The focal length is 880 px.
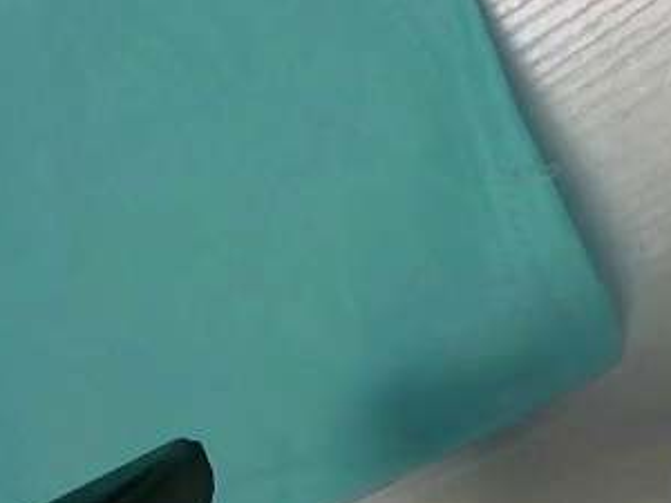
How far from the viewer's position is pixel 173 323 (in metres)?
0.23

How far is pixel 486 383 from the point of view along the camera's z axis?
0.634 ft

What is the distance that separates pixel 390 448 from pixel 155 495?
0.289 feet

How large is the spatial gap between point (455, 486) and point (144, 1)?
130 mm

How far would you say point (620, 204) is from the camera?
175 millimetres

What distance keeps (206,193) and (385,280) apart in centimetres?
4.7

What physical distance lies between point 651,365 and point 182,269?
11.3 centimetres

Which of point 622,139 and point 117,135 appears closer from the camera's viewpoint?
point 622,139

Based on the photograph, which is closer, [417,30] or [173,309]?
[417,30]

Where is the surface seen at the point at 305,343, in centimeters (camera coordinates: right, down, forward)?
(-0.7, 2.2, 21.1)

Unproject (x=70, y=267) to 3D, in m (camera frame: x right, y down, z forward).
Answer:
(-0.066, 0.005, 0.234)

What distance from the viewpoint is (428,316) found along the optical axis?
197 millimetres

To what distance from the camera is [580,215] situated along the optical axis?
0.588 feet

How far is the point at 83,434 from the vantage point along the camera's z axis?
24.3cm

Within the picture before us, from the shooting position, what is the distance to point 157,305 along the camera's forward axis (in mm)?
226

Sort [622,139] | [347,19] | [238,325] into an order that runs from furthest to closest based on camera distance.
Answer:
[238,325]
[347,19]
[622,139]

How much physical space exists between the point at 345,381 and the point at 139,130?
0.07 metres

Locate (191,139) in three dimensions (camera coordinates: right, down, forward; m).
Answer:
(-0.032, -0.025, 0.214)

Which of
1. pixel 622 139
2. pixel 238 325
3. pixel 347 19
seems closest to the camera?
pixel 622 139

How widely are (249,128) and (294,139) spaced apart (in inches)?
0.44

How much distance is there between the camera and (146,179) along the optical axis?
0.724 feet

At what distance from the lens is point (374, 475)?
0.686ft

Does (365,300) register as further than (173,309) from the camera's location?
No
